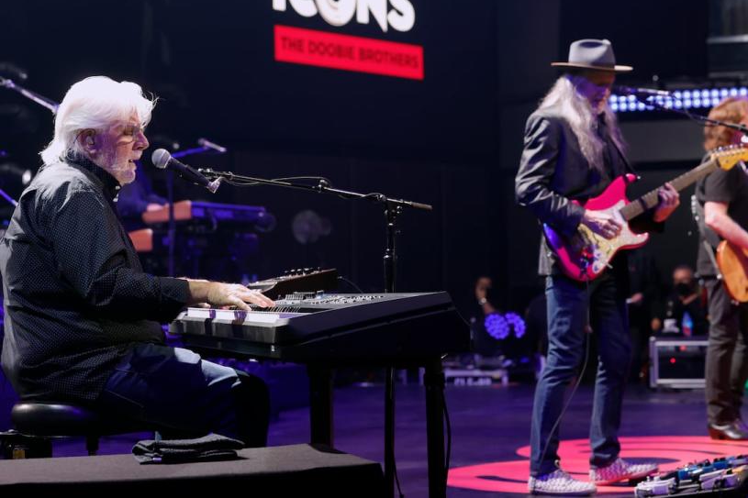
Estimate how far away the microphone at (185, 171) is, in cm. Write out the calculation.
Edge pixels: (152, 154), (219, 187)
True size across the line of sight ≈ 24.1 cm
Size in the image = √((219 - 152)² + (187 - 154)²) = 75 px
Focal length ≈ 1190 px
Distance = focal length × true size / size in the image = 1190 × 24.1 / 75 = 382.4 cm
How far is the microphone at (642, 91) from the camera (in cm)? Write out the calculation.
Edge pixels: (613, 90), (670, 92)
True size across the line of sight ≈ 25.7 cm
Size in the image = √((670 - 613)² + (92 - 90)²) = 57 px
Distance = focal length × true size / size in the image = 1190 × 25.7 / 57 = 536.5 cm
